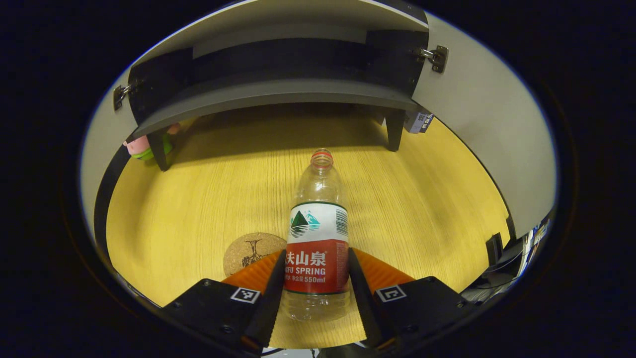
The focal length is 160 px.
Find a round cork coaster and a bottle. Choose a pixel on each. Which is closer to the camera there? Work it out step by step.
Round cork coaster: at (255, 245), depth ≈ 14.0 cm
Bottle: at (314, 300), depth ≈ 8.4 cm
Depths: 8.4 < 14.0
Closer to the camera: bottle
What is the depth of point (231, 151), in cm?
24.0
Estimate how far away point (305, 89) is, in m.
0.153
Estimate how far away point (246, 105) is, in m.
0.144
